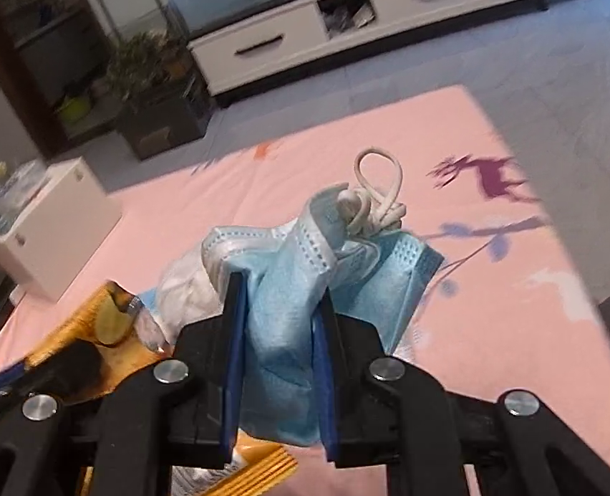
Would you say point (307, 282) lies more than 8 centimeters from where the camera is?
yes
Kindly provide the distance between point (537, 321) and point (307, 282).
26.3 centimeters
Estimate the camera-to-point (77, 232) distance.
57.3 centimeters
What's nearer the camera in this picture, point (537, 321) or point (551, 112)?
point (537, 321)
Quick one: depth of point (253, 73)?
186.1 centimeters
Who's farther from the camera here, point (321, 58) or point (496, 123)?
point (321, 58)
